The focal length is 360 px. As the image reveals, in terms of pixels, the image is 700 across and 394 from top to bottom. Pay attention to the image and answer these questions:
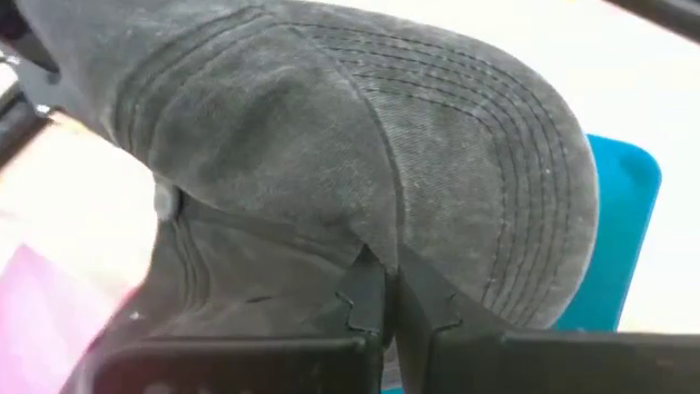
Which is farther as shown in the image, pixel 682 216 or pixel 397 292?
pixel 682 216

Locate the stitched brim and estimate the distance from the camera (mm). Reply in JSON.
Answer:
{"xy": [520, 131], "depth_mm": 117}

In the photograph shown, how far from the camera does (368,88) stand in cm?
11.2

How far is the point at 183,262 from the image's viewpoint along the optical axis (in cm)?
13.6

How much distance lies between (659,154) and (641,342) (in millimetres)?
282

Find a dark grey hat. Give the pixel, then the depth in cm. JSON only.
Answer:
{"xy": [364, 144], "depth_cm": 10.5}

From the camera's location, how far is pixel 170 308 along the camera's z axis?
13.7 centimetres

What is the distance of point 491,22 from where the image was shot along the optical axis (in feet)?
0.990

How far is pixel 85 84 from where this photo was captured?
12.0 cm

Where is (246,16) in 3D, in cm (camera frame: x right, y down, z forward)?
(-3.3, -5.7, 11.2)

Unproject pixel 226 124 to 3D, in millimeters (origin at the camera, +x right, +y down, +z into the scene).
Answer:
(-38, -22, 109)

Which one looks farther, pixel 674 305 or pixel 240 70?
pixel 674 305

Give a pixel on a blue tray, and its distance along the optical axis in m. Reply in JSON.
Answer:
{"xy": [622, 209], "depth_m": 0.199}

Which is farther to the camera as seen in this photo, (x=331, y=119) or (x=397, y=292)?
(x=331, y=119)

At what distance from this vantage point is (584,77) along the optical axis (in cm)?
27.4

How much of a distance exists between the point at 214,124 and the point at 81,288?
1.080 feet

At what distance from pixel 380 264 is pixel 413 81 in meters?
0.061

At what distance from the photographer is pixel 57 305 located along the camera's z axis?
1.109 ft

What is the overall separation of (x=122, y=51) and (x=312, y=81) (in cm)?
6.2

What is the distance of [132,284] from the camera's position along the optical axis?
0.320m
